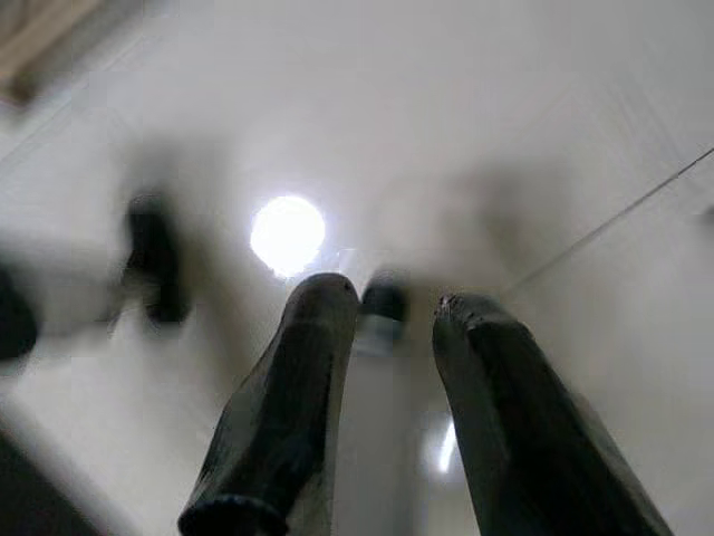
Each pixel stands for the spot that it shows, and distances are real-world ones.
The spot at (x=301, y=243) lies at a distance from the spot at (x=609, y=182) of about 0.417 m.
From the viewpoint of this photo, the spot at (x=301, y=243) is 0.630 m away.
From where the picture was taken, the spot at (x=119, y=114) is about 0.618 m away.
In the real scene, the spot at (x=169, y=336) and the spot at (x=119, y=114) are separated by 0.320 m, point to point.
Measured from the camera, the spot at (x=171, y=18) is 0.587 m away.
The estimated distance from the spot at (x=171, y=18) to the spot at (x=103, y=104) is 0.150 m.
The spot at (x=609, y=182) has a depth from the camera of 0.587 m.
